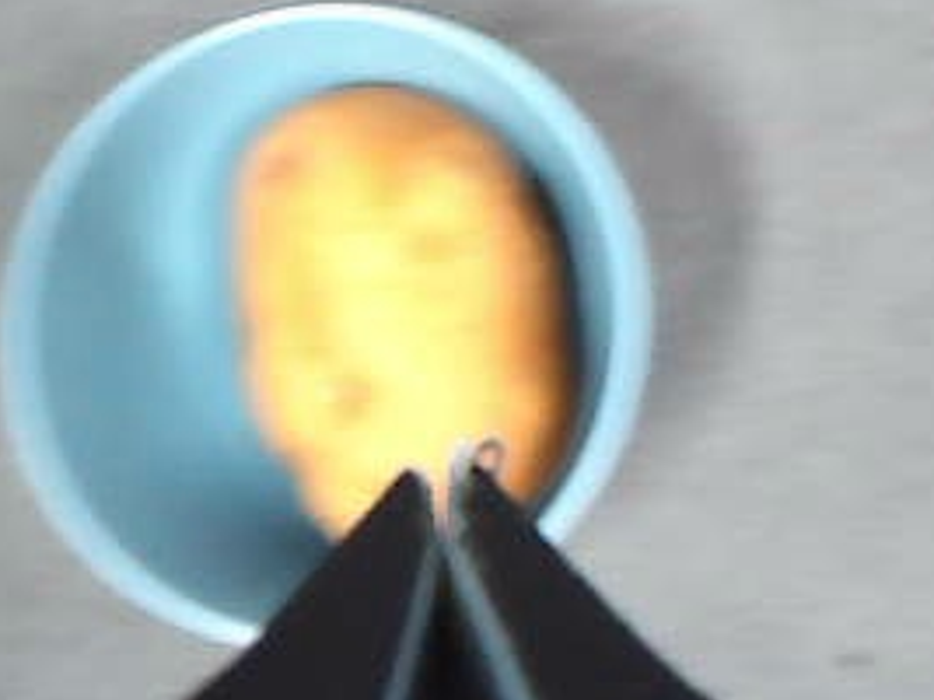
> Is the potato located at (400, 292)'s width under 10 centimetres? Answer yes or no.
yes
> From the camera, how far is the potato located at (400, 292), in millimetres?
Close to 287 millimetres.
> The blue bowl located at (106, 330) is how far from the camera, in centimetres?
Around 32.3 centimetres.
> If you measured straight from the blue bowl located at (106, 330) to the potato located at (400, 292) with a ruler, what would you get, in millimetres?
Roughly 72 millimetres in a straight line.
